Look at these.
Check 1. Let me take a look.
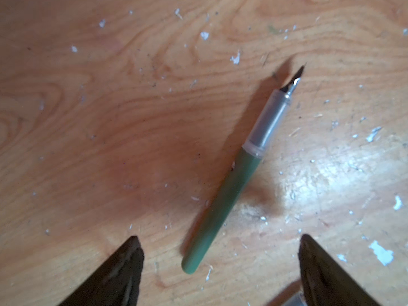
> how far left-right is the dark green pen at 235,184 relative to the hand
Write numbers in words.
right one centimetre
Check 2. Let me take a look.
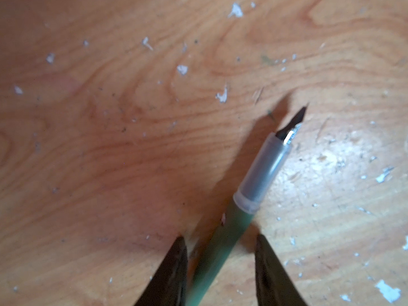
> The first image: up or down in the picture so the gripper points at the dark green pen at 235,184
up
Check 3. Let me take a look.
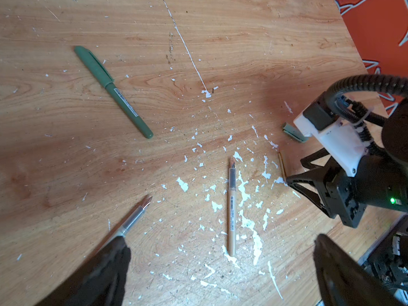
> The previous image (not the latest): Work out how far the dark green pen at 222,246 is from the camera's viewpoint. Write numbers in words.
nine centimetres
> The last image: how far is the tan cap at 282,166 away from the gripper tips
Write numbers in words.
twenty-six centimetres
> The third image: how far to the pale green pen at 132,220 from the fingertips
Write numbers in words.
sixteen centimetres
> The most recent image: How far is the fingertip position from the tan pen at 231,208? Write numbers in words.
eighteen centimetres
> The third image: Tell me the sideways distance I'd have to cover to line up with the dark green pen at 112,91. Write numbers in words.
left thirteen centimetres
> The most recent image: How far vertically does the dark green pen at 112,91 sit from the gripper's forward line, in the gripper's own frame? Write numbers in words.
up three centimetres
